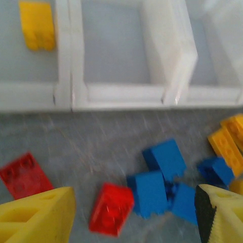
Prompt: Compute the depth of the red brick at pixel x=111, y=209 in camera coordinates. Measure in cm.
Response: 19.8

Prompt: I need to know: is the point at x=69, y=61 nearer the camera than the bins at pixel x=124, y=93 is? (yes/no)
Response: yes

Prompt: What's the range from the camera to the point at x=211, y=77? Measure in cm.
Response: 31.3

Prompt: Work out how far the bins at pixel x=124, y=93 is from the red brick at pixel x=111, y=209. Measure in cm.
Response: 12.0

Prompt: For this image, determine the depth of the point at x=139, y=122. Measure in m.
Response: 0.258

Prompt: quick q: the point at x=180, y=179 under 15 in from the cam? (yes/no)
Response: yes

